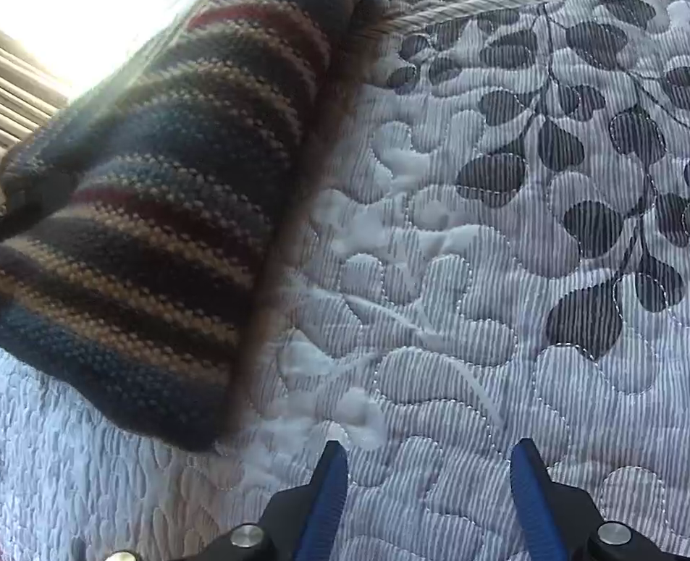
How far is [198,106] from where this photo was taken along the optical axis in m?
0.17

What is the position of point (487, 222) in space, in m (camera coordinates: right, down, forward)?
(0.049, -0.021, 0.148)

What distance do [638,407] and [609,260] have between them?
4.7 centimetres

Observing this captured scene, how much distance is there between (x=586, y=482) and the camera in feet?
0.32

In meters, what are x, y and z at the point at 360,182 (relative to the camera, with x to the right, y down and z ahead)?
(0.006, -0.041, 0.182)

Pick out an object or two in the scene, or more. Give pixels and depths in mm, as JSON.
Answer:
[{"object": "bedspread", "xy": [645, 349], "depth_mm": 104}, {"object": "sweater", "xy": [174, 219], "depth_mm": 161}]

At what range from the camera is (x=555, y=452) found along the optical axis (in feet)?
0.35

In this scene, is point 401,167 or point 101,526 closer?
point 401,167

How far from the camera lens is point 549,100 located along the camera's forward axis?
0.490 feet

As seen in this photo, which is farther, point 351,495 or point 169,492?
point 169,492

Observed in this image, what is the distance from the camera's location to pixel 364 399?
141 mm

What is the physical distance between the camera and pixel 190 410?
16.3 cm

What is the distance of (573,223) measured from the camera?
0.13 m

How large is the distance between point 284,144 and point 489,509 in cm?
16.2

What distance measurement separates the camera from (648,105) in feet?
0.41

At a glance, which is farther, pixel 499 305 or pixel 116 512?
pixel 116 512

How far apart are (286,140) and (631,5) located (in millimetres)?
167

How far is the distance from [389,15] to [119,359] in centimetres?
21.8
